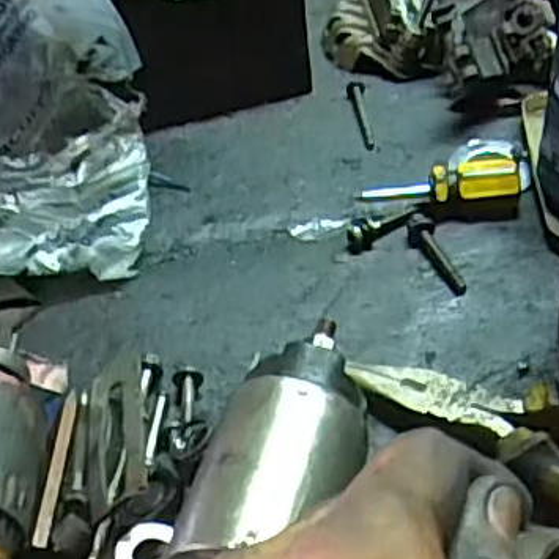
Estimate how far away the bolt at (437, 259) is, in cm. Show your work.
Opposite edges: (416, 214), (459, 296)
Real size parallel to the image plane ≈ 4.3 cm
Size in pixels = sqrt((459 - 416)^2 + (296 - 214)^2) = 93 px
Focal length ≈ 890 px
Distance from the camera = focal length * real size / size in pixels = 890 * 4.3 / 93 = 41.2 cm
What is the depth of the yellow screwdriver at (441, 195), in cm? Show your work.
Opposite edges: (358, 197), (525, 186)
Real size parallel to the image plane ≈ 8.2 cm
Size in pixels = sqrt((525 - 358)^2 + (197 - 186)^2) = 167 px
Distance from the camera = focal length * real size / size in pixels = 890 * 8.2 / 167 = 43.7 cm
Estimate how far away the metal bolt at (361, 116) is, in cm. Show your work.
Opposite edges: (355, 80), (367, 150)
Real size parallel to the image plane ≈ 4.0 cm
Size in pixels = sqrt((367 - 355)^2 + (150 - 80)^2) = 71 px
Distance from the camera = focal length * real size / size in pixels = 890 * 4.0 / 71 = 50.1 cm
